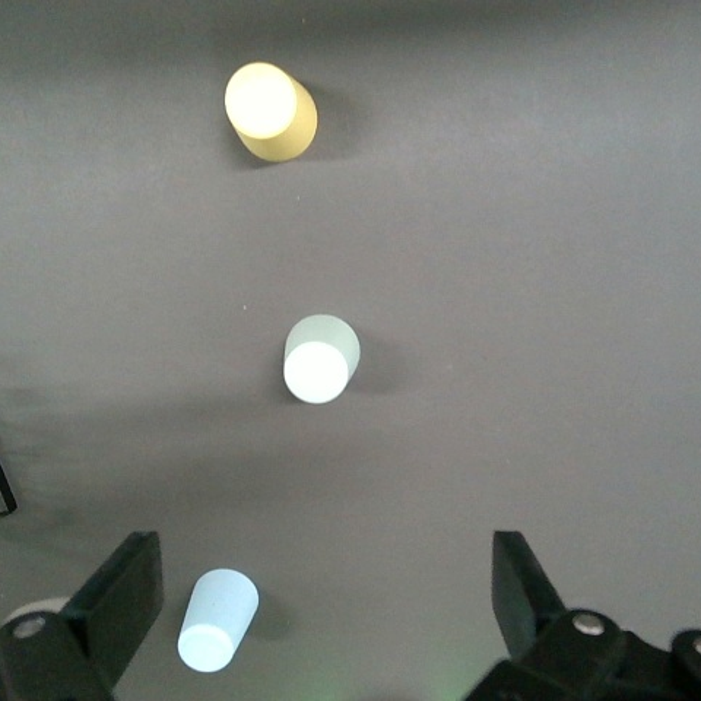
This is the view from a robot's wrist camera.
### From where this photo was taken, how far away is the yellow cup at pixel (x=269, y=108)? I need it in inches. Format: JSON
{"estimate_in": 17.5}

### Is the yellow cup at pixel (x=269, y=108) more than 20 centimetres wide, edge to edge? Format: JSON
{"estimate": false}

